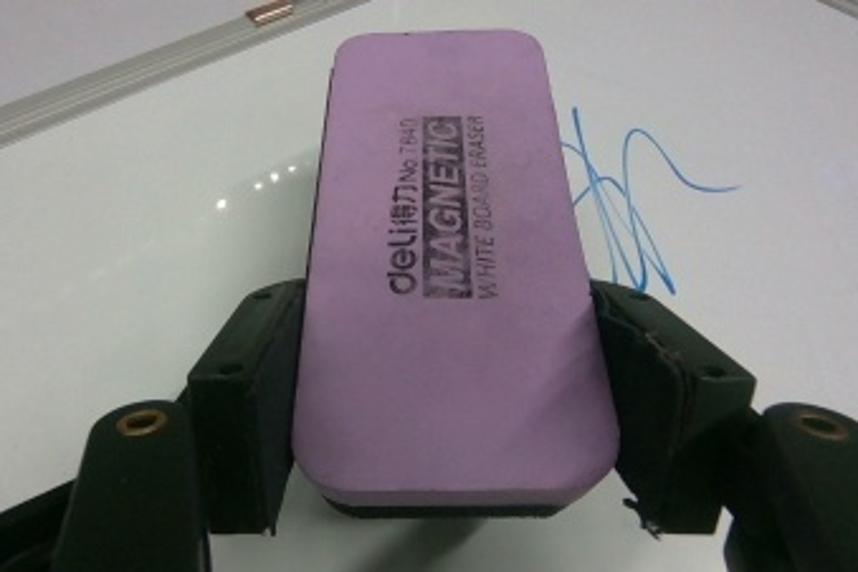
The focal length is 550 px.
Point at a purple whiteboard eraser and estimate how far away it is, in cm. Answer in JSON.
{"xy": [456, 416], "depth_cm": 8.2}
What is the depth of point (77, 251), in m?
0.157
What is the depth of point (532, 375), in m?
0.085
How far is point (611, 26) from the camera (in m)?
0.240
